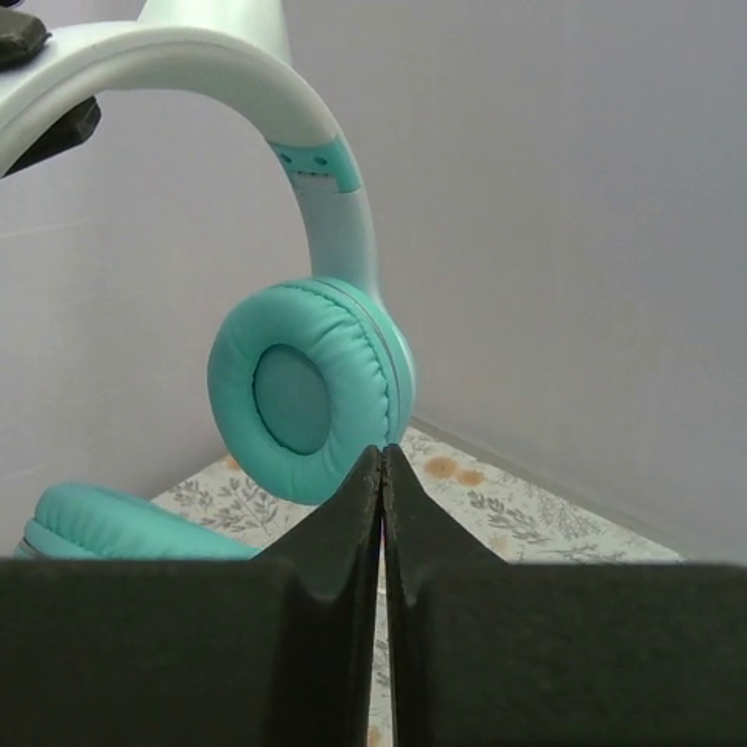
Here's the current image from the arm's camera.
What is the fingertip distance to the teal headphones, in inches? Return JSON. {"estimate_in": 3.1}
